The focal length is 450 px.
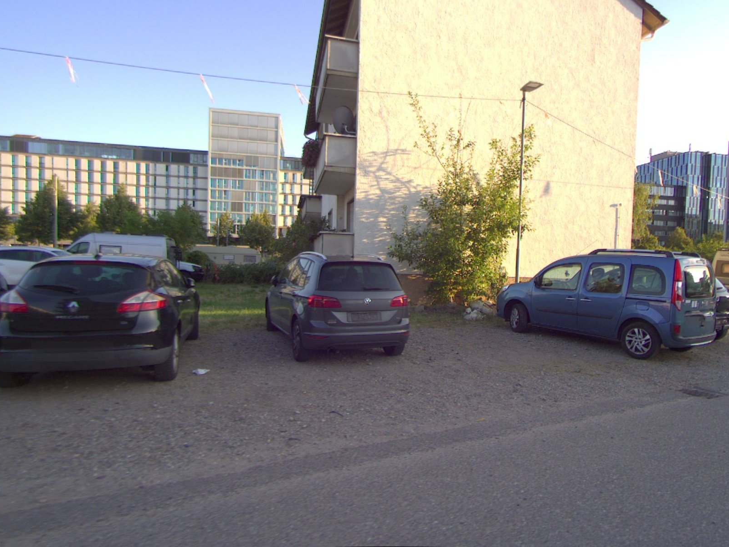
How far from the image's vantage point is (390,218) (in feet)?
44.8

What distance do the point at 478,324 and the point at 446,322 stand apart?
0.74m

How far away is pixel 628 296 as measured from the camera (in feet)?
25.2

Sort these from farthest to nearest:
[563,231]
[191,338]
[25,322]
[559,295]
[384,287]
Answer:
1. [563,231]
2. [559,295]
3. [191,338]
4. [384,287]
5. [25,322]

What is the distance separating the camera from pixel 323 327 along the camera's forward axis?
6.23m

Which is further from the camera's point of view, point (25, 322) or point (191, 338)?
point (191, 338)

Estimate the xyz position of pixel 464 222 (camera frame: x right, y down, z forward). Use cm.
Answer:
(318, -155, 1399)

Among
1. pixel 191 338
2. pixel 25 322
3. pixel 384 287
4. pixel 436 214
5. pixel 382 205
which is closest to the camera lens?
pixel 25 322

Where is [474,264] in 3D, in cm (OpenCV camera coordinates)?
(331, -25, 1327)

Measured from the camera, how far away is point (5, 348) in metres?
4.53

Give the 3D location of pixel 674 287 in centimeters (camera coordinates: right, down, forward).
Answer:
(519, 23, 720)

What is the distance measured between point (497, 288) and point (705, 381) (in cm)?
647

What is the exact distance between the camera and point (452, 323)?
33.9 feet

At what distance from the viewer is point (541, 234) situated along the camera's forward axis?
14.6 m

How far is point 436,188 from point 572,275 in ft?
13.6

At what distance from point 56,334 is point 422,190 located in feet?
35.3

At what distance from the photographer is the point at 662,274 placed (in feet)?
23.9

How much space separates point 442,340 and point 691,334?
4315 millimetres

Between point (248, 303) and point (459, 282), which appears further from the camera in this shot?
point (248, 303)

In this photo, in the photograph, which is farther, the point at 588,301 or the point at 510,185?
the point at 510,185

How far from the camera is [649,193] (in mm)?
31363

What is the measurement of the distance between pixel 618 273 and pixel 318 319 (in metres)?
5.51

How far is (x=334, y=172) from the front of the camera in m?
14.3
